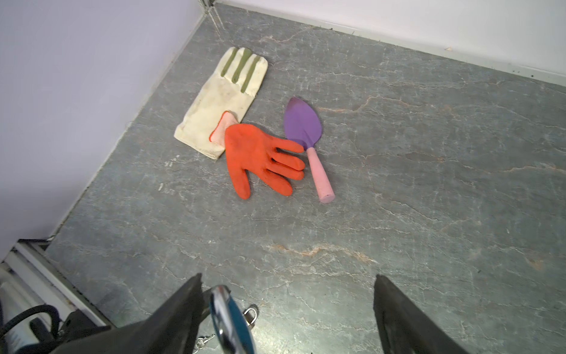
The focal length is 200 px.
depth from camera for pixel column 150, row 199 about 43 cm
Next, the distance between pixel column 361, row 130 and pixel column 369, row 221. about 16 cm
What is the distance between the camera and pixel column 461, row 184? about 33 cm
In this picture, how far from the camera is pixel column 247, row 288? about 35 cm
I want to know how far pixel column 130, row 349 is from the camera. about 6 cm
From the viewpoint of this shot, is pixel column 292, row 53 under 29 cm away? no
Compute the depth of pixel column 369, row 221 in camera coordinates. about 34 cm
Let me check the distance from pixel column 150, row 199 to pixel column 247, row 288. about 27 cm
